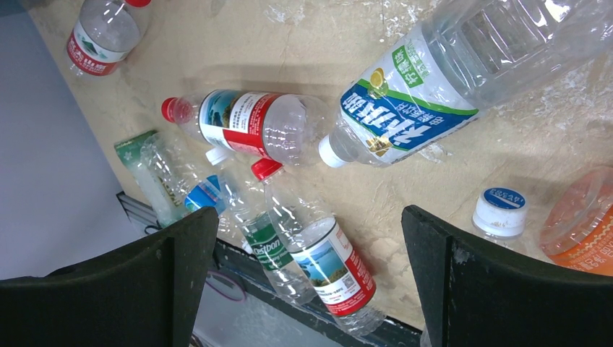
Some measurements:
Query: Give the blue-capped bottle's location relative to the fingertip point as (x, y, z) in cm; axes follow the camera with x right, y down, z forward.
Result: (12.2, 0.5, 4.9)
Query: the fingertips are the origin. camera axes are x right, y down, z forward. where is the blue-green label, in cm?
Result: (6.7, -6.0, 1.6)
